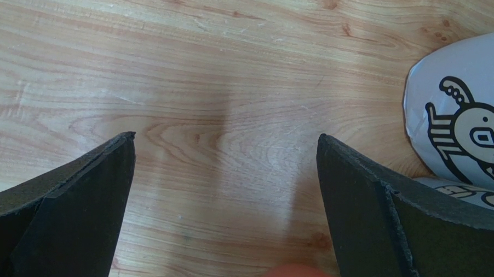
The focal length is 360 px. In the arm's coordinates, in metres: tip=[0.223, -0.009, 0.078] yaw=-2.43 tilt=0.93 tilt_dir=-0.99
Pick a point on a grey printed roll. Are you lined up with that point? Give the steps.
Grey printed roll: pixel (488, 103)
Where the gripper would land if lowered vertically: (206, 134)
Error right in the picture: about 0.136 m
Error up in the picture: about 0.018 m
Picture right, in the arm's axes = (cos(yaw), sin(yaw)) = (cos(-2.43), sin(-2.43)) = (-0.757, -0.653)
Picture up, in the arm's axes = (-sin(yaw), cos(yaw)) = (0.653, -0.757)
Move = error right * picture right + error up * picture up = 0.136 * (-0.757, -0.653) + 0.018 * (0.653, -0.757) = (-0.091, -0.102) m
New position = tip + move = (0.223, -0.009) + (-0.091, -0.102) = (0.132, -0.111) m
Distance to move = sqrt((-0.091)^2 + (-0.102)^2) = 0.137 m
Lined up (within 0.02 m)? 0.137 >= 0.02, so no
